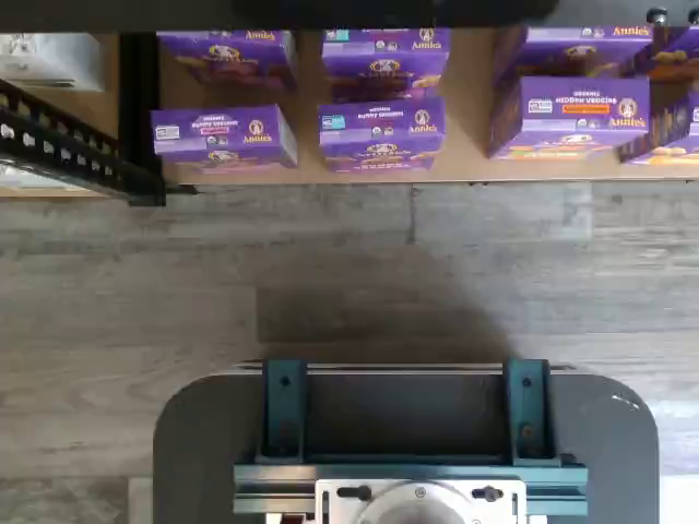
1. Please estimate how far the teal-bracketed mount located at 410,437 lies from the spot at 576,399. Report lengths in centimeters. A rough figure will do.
17
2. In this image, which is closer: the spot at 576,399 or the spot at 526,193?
spot at 576,399
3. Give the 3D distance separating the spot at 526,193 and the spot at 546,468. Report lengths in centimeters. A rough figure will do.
50
